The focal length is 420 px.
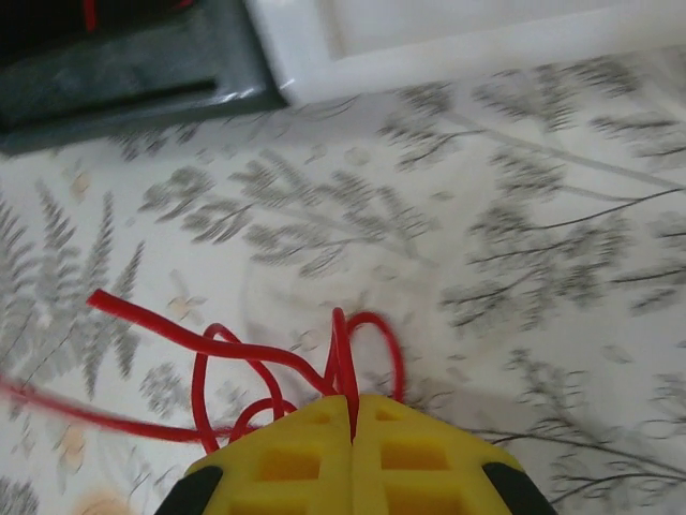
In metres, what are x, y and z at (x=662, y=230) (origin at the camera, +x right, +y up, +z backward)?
(0.076, 0.006, -0.099)

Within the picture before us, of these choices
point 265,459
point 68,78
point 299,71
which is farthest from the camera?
point 68,78

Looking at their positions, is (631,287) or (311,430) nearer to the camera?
(311,430)

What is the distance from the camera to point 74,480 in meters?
0.154

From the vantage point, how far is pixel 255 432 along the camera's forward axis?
74 mm

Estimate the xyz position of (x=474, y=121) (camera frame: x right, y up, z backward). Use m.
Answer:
(0.036, 0.038, -0.117)

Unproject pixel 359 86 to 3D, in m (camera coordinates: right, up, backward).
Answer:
(0.003, 0.040, -0.097)

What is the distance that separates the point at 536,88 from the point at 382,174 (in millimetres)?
48

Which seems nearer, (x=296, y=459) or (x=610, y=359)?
(x=296, y=459)

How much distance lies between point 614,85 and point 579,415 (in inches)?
3.28

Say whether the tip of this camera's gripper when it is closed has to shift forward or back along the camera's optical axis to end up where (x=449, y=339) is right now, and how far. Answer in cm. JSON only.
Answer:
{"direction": "forward", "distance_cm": 2.0}

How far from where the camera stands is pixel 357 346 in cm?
12.2

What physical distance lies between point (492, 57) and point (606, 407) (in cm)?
8.4

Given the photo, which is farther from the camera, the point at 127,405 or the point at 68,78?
the point at 127,405

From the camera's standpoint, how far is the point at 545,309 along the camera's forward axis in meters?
0.106

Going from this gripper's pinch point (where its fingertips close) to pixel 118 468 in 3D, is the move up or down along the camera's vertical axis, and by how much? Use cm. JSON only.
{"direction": "down", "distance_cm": 4.0}

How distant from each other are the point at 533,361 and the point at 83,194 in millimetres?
175

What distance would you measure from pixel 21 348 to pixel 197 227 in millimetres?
99

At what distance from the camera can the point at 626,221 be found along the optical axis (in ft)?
0.333

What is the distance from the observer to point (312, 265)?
130mm

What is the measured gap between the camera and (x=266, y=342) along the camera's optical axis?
0.132m

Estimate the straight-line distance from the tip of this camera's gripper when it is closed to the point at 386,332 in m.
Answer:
0.031

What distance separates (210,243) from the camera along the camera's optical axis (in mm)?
144

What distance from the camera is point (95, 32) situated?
11.0cm

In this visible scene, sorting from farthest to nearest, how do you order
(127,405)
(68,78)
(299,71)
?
(127,405) > (68,78) > (299,71)

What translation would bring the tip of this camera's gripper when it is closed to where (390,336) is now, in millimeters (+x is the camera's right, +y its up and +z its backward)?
(11, 13, -26)
